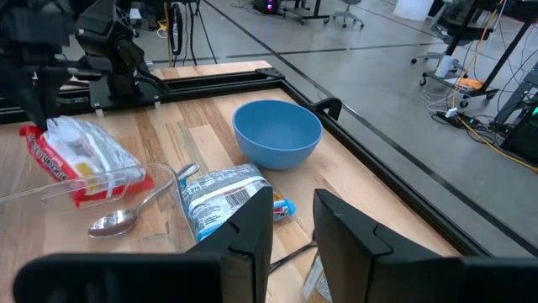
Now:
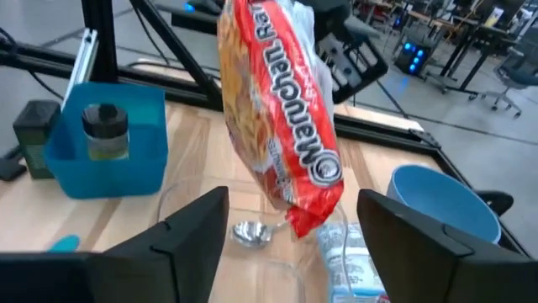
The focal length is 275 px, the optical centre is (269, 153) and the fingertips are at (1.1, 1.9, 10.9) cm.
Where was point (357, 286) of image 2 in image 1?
[216, 223]
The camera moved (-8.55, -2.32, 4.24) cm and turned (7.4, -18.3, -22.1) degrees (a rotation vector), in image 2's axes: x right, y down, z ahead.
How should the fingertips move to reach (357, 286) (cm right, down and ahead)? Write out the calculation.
Match in image 1: (216, 223)
Lens distortion: small
Without the rotation = (216, 223) rotated by (-7.4, 18.3, 22.1) degrees = (273, 250)
Shift in x = 273 - 357 = -84 px
Pixels from centre = 273 - 269 = 4 px
Depth = (focal length · move right - pixels from centre · move ahead) / shift = (275 · (-8.55) - 4 · 4.24) / (-84) = (-2351.25 - 16.96) / (-84) = -2368.21 / (-84) = 28.2 cm
Right of the camera ≈ 9.1 cm
Down from the camera ≈ 13.8 cm
Offset = (right, down, depth) - fingertips = (9.1, 13.8, 28.2) - (1.1, 1.9, 10.9) = (8.0, 11.9, 17.3) cm
If I closed now, would that point be between the fingertips? no
